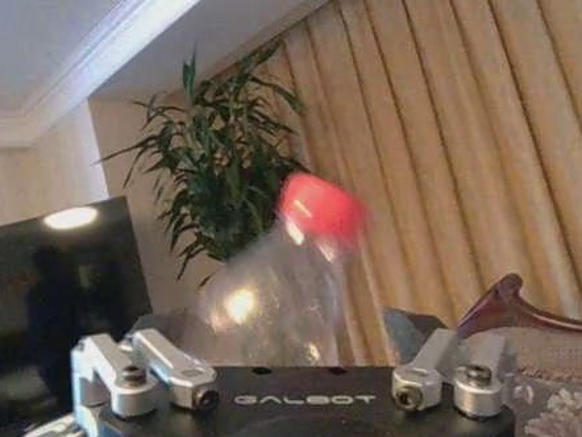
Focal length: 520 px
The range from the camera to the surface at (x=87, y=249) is 2.43m.
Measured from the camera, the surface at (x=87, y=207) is 2.47m away.
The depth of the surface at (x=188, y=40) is 2.46m.
